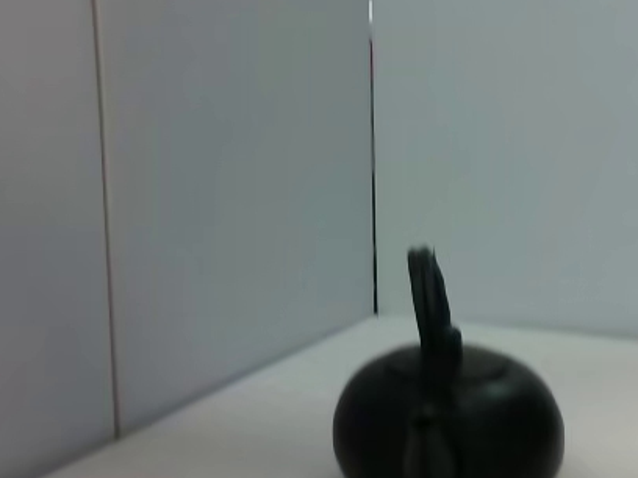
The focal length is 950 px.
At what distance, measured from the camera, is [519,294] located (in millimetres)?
967

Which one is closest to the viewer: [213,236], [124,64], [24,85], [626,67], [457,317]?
[24,85]

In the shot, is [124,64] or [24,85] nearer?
[24,85]

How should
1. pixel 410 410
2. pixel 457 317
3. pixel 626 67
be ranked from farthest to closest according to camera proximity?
pixel 457 317, pixel 626 67, pixel 410 410

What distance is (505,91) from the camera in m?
0.934

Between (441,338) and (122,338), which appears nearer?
(441,338)

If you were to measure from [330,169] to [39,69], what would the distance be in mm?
375

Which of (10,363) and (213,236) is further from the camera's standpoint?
(213,236)

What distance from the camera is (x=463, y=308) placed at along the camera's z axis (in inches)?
39.39

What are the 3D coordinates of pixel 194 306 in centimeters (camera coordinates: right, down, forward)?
(-10.0, 5.5, 76.7)

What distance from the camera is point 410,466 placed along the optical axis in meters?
0.495

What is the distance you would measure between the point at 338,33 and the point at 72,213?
383 mm

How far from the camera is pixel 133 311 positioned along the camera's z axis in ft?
2.318

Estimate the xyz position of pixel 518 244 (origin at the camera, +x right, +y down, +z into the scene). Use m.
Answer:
(0.200, 0.005, 0.957)

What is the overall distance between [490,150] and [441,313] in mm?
443

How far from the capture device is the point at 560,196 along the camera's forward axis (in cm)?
92.7

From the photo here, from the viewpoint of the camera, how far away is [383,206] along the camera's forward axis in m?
1.015

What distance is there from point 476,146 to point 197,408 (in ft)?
1.294

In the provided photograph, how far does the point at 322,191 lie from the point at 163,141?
0.237m

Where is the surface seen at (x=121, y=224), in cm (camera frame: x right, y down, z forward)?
(-14.3, -1.1, 68.8)

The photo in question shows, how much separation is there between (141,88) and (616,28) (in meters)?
0.450

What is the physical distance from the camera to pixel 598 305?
3.055 ft

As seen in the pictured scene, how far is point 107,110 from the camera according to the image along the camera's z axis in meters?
0.668
